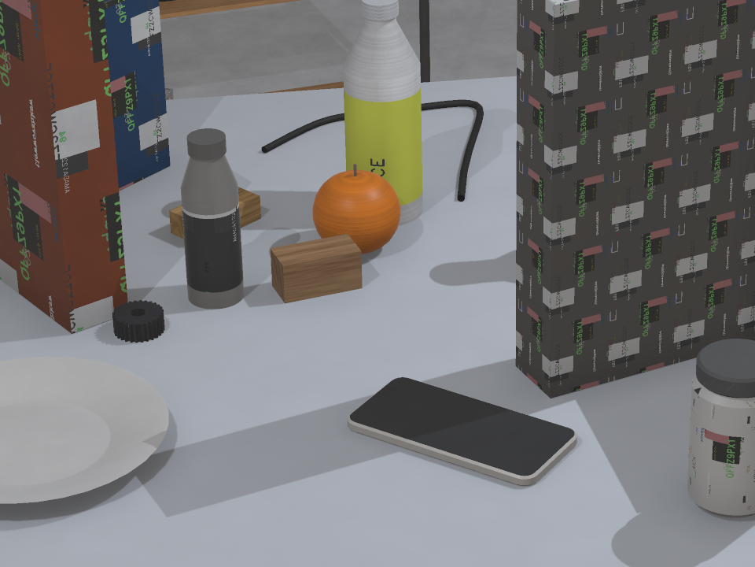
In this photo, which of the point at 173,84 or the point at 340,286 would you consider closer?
the point at 340,286

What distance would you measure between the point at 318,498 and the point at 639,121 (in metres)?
0.35

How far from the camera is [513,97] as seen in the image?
2.32 meters

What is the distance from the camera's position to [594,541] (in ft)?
5.51

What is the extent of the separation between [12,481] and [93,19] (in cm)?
35.0

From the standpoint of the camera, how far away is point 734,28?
1770 millimetres

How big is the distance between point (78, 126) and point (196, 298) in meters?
0.18

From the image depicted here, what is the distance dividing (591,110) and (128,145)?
54.8 centimetres

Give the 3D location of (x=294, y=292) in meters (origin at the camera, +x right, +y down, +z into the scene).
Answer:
(-0.066, 0.007, 1.978)

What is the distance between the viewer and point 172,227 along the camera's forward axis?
2.09 metres

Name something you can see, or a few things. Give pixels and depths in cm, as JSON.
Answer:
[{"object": "block", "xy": [316, 268], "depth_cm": 197.5}, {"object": "bottle", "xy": [384, 105], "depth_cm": 203.9}]

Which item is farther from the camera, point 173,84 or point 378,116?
point 173,84

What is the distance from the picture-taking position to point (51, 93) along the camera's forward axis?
1847mm

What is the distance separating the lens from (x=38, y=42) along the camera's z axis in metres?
1.83

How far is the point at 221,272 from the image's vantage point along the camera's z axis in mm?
1959

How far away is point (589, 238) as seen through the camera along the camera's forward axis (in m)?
1.79

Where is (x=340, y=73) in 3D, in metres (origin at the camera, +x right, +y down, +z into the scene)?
(-0.058, -0.326, 3.881)

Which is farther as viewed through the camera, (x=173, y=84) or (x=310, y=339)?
(x=173, y=84)
